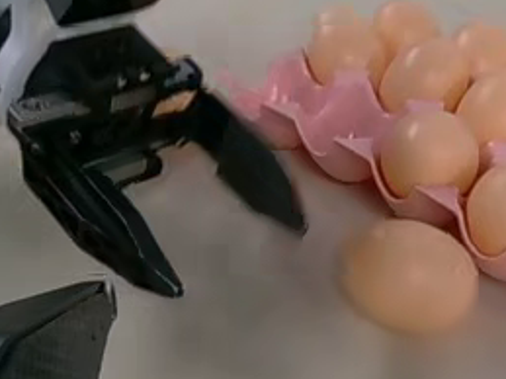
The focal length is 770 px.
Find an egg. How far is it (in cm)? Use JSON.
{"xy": [407, 274], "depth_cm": 29.1}
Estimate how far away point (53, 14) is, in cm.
24.4
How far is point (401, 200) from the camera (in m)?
0.328
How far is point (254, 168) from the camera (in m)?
0.296
